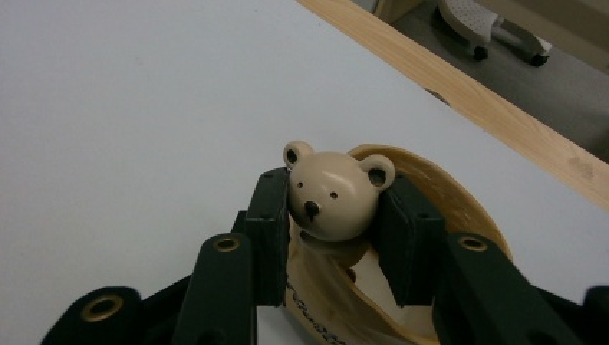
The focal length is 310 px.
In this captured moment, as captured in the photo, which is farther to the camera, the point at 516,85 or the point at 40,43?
the point at 516,85

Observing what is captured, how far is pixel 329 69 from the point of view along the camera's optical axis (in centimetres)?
27.3

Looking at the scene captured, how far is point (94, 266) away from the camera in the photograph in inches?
6.09

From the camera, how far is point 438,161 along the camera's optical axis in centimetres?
23.8

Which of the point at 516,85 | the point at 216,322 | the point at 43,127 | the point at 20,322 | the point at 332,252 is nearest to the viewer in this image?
the point at 216,322

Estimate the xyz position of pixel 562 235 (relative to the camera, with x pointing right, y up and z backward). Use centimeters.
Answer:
(18.5, -4.5, -22.2)

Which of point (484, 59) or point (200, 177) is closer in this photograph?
point (200, 177)

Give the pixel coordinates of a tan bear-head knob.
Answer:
(332,196)

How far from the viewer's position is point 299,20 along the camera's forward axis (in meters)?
0.305

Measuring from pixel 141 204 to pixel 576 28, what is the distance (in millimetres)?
1366

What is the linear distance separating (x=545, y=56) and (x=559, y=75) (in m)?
0.124

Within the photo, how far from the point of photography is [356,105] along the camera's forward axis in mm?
255

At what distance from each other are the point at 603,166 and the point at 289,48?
1.073 ft

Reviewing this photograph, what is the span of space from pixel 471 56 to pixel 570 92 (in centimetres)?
48.8

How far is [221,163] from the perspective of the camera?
202mm

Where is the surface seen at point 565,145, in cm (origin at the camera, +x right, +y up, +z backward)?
(26.3, 2.6, -31.1)

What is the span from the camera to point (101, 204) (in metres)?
0.172

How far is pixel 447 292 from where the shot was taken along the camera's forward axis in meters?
0.067
